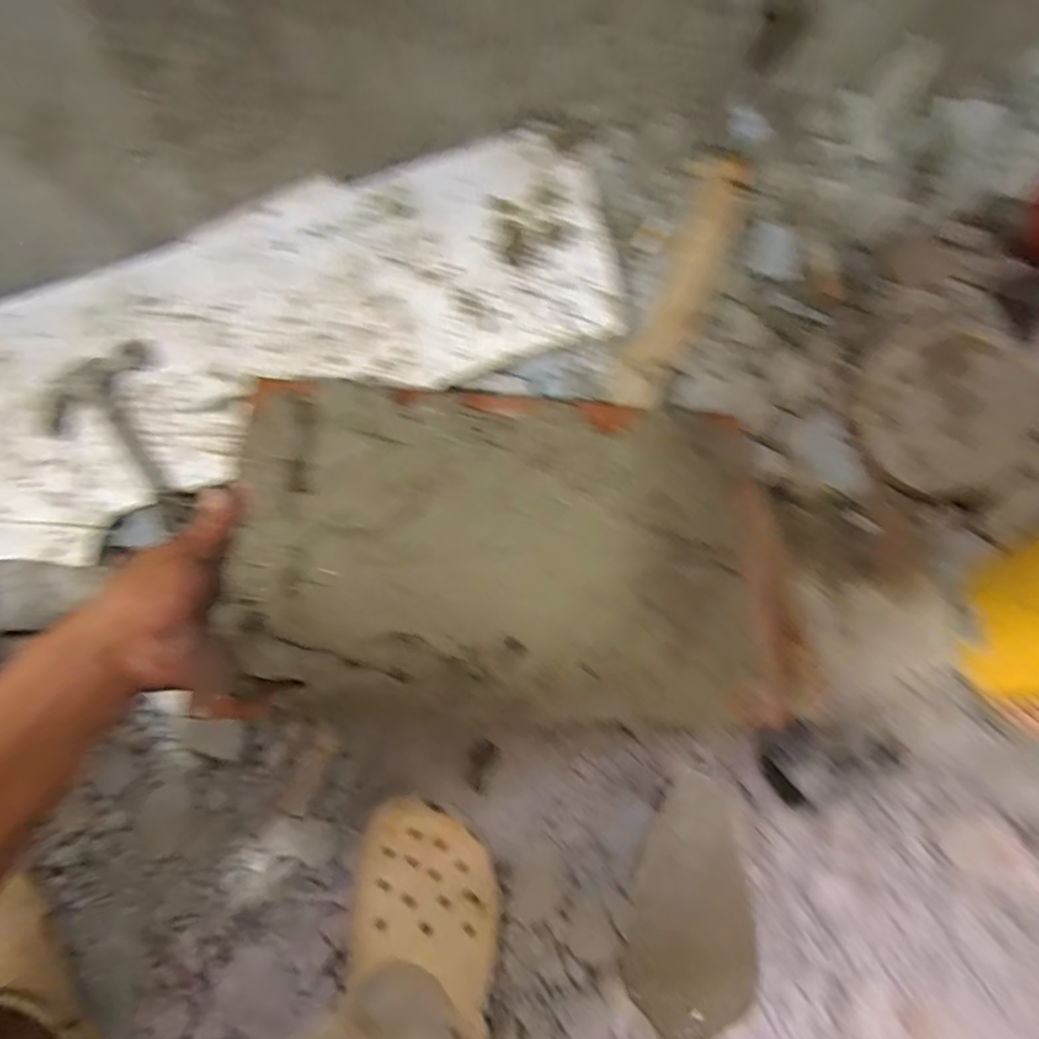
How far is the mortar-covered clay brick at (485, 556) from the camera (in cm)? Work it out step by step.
Edges: (218, 610), (815, 648)
Physical size ≈ 43.4 cm
Apparent size = √((815 - 218)² + (648 - 610)²) = 598 px
Focal length ≈ 600 px
Distance = focal length × physical size / apparent size = 600 × 43.4 / 598 = 43.5 cm
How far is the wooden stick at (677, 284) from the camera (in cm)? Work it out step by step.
Edges: (741, 159), (629, 406)
Physical size ≈ 23.2 cm
Apparent size = √((741 - 629)² + (406 - 159)²) = 271 px
Distance = focal length × physical size / apparent size = 600 × 23.2 / 271 = 51.4 cm
